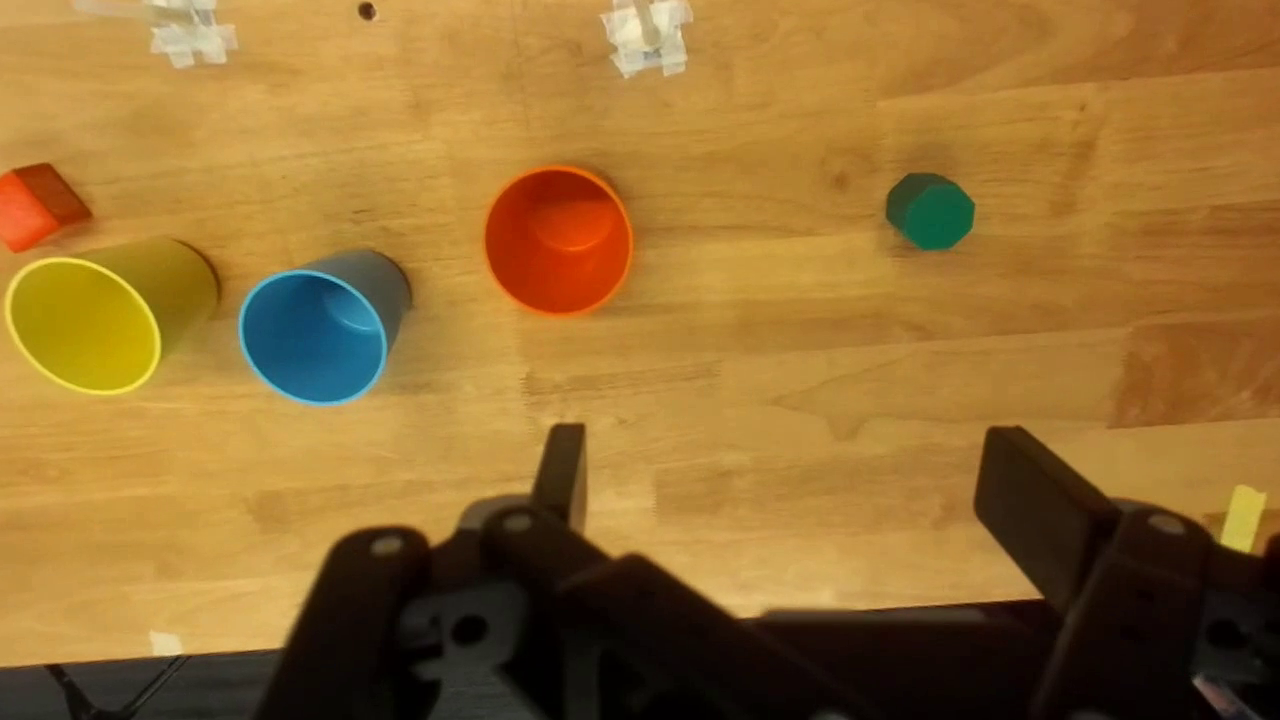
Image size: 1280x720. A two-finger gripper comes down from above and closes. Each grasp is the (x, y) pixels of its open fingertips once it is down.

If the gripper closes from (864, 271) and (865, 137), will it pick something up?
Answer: No

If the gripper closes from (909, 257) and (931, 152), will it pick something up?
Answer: Yes

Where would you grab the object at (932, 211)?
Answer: [[890, 250], [952, 161]]

